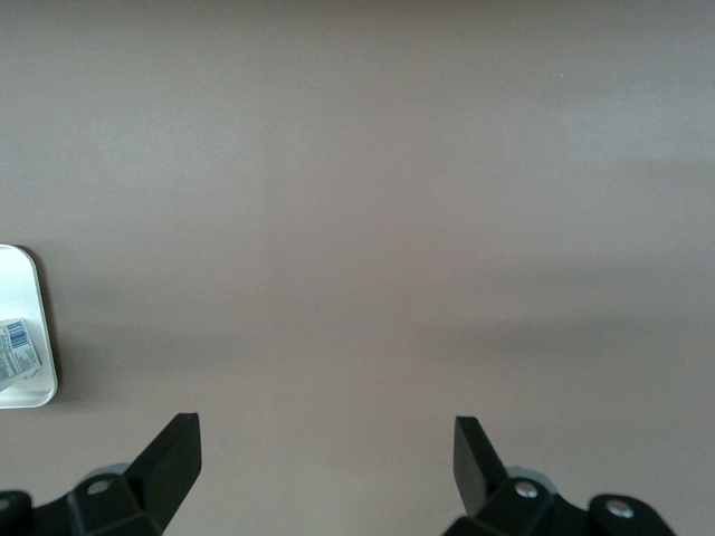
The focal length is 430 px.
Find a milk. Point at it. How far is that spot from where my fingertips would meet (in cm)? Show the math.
Where the fingertips would meet: at (331, 427), depth ≈ 16.4 cm
Milk: at (17, 347), depth ≈ 54.8 cm
Forward = object depth - fingertip depth = 54.8 - 16.4 = 38.4 cm
Right of the fingertips ≈ -42.8 cm
Down from the fingertips ≈ 4.0 cm
Total distance = √(forward² + right² + down²) = √(38.4² + (-42.8)² + 4.0²) = 57.6 cm
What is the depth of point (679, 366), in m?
0.552
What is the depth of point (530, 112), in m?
0.502
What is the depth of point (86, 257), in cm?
54.8
